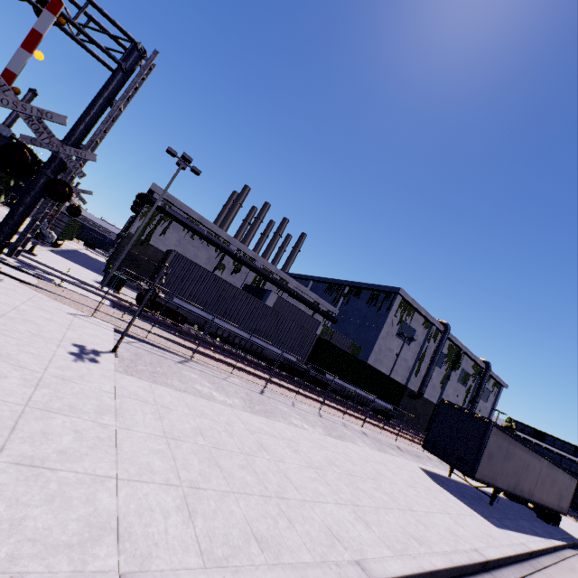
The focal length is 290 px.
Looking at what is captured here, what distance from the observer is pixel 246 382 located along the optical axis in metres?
14.0

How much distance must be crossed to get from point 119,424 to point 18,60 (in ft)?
30.6

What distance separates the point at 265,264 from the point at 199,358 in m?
26.3

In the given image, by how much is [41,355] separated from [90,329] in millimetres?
3508

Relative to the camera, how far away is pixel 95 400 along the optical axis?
516 centimetres

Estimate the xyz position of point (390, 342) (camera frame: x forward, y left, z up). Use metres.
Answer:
(39.81, -14.00, -7.40)

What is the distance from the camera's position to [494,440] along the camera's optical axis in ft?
45.8

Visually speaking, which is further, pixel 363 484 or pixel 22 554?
pixel 363 484

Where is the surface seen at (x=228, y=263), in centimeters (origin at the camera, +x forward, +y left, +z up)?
(3634, 767, 324)

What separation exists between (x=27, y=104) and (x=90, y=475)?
29.8 ft

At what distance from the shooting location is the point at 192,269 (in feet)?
57.0

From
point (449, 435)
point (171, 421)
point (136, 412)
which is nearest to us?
point (136, 412)

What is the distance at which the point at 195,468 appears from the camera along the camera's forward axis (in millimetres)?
4711

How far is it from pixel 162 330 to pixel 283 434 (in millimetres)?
9009

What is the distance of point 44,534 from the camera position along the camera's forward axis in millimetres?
2580

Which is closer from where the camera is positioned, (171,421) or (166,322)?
(171,421)

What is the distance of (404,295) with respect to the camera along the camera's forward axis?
38562 mm

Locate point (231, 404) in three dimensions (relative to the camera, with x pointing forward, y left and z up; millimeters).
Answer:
(10281, 2040, -4096)

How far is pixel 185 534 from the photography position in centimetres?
335

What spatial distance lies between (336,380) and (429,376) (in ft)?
82.4

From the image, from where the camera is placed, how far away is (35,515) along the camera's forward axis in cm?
270

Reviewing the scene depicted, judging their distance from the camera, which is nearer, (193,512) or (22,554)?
(22,554)

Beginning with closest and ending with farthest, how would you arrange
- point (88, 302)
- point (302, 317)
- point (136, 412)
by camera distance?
point (136, 412) → point (88, 302) → point (302, 317)
